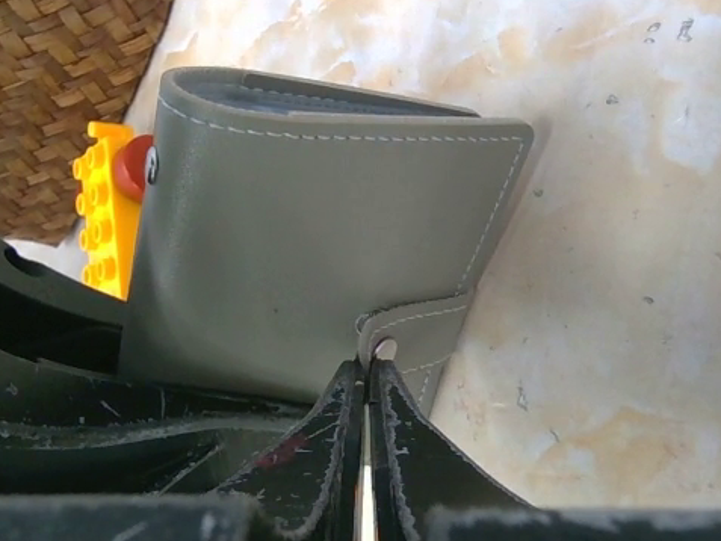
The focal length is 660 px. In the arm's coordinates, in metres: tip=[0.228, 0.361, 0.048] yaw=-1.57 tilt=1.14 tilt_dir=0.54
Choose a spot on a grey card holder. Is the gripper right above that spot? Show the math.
Grey card holder: at (327, 200)
Going straight down, the gripper lands at: (369, 374)
Gap right in the image ~ 0.015 m (measured parallel to the ground, though from here the point appears left of the landing spot)
Gap up in the image ~ 0.036 m
Image right, in the arm's axes = (cos(yaw), sin(yaw)) = (cos(-1.57), sin(-1.57)) = (0.001, -1.000)
Image up, in the arm's axes = (-sin(yaw), cos(yaw)) = (1.000, 0.001)
Move = gap right * image right + gap up * image up = 0.015 * (0.001, -1.000) + 0.036 * (1.000, 0.001) = (0.036, -0.015) m
Goal = tip + move = (0.228, 0.361) + (0.036, -0.015) = (0.264, 0.346) m
Length of the move = sqrt(0.036**2 + (-0.015)**2) = 0.039 m
Lined up (within 0.02 m)? 0.039 >= 0.02, so no
